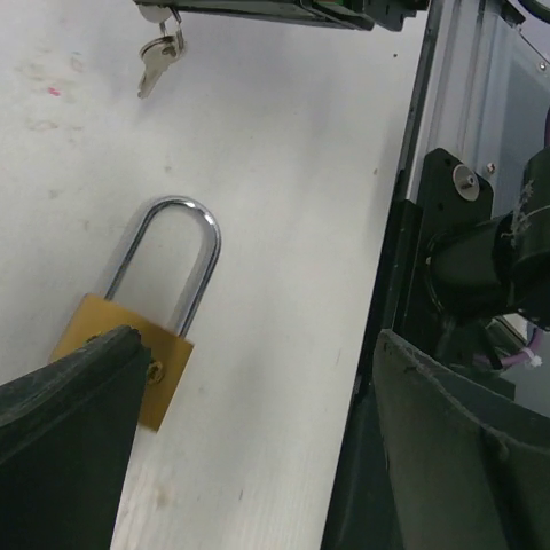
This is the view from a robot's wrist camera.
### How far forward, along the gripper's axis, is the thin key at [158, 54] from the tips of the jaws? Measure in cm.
About 11.4cm

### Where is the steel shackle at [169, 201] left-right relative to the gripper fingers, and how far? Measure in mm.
51mm to the left

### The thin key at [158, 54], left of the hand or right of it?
Left

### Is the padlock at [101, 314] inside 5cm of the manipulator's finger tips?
No

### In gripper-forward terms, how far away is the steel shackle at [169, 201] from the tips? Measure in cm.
About 11.8cm

